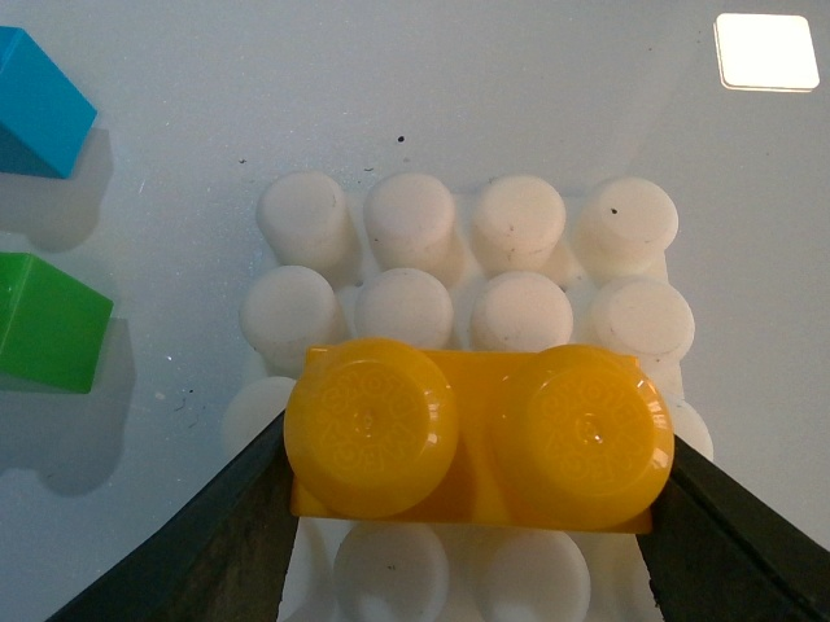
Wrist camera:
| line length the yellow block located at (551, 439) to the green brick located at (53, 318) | 137 millimetres. |
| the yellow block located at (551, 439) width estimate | 28 millimetres. |
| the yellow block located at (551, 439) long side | 55 millimetres. |
